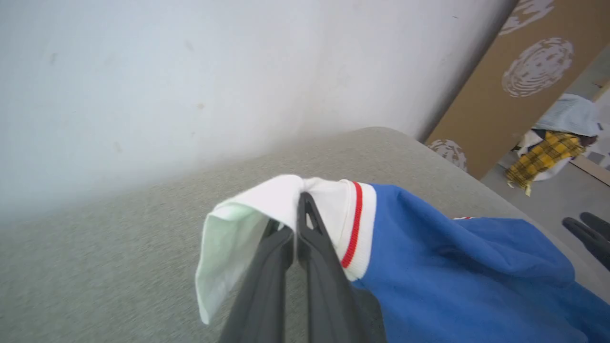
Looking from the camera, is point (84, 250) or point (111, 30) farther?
point (111, 30)

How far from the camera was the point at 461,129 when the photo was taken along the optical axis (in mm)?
834

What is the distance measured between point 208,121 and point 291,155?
0.151 m

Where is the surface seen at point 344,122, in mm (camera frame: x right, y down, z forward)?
(107, -110, 608)

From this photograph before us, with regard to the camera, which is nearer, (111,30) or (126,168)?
(111,30)

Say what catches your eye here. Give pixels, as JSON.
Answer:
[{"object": "garment", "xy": [452, 267]}]

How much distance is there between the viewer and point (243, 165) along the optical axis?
0.333 meters

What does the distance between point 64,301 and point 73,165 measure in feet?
0.746

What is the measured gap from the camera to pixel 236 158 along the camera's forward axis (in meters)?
0.475

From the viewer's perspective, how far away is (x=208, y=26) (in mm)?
297

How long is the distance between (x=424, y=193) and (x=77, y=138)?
0.493 metres

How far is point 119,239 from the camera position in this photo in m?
0.213

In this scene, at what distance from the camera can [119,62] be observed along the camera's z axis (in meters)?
0.270

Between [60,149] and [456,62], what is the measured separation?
0.982 m

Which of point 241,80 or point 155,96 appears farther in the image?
point 241,80

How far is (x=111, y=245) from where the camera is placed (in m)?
0.206

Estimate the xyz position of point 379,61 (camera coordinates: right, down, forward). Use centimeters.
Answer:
(17.2, -23.5, 52.6)

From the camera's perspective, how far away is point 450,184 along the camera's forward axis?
16.05 inches
